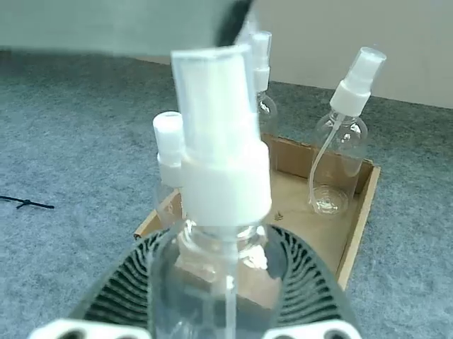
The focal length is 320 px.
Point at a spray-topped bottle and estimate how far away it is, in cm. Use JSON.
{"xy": [340, 135], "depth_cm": 23.8}
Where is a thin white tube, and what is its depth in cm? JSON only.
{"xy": [340, 118], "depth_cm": 22.9}
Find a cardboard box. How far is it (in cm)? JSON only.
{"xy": [335, 236], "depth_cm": 27.4}
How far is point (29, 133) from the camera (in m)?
0.418
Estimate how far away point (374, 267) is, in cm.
25.4
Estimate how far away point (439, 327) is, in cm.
21.9
